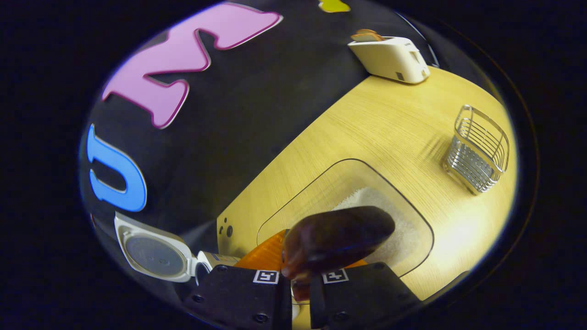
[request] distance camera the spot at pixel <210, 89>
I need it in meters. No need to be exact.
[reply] 0.22
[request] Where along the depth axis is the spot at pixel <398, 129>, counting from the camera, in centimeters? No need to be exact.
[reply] 25
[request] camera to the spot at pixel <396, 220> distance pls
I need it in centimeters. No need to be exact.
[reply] 17
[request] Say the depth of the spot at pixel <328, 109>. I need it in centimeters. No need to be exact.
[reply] 43
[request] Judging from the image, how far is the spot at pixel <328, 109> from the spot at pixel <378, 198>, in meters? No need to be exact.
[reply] 0.35
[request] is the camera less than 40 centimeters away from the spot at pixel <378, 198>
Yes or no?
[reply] Yes.
